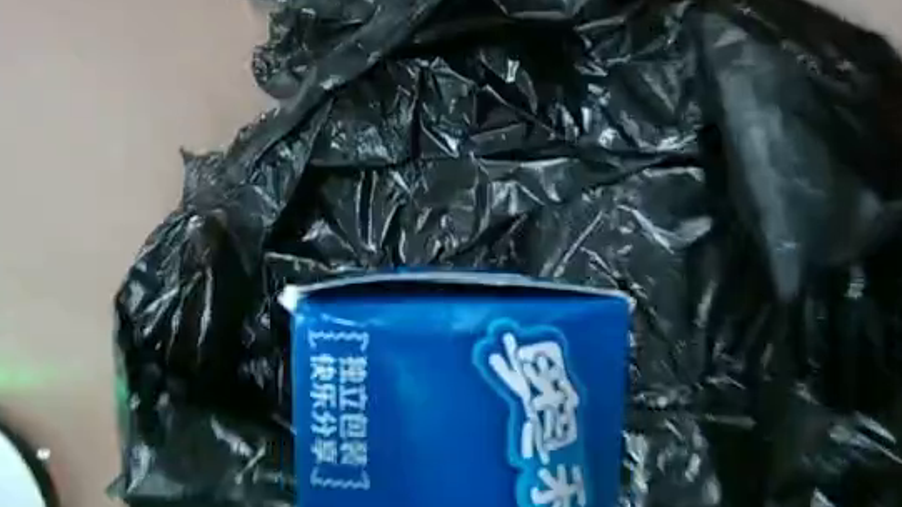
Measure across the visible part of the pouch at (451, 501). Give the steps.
Real size: about 4.4 cm
Endpoints: (297, 501), (616, 501)
Size in the image = 616 - 297 = 319 px
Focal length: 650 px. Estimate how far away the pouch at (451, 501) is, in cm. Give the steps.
Depth = focal length * real size / size in the image = 650 * 4.4 / 319 = 9.0 cm
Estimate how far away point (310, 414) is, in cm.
8.4
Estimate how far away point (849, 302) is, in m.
0.177
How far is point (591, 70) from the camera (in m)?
0.243
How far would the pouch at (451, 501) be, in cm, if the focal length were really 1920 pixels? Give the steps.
Depth = focal length * real size / size in the image = 1920 * 4.4 / 319 = 26.5 cm
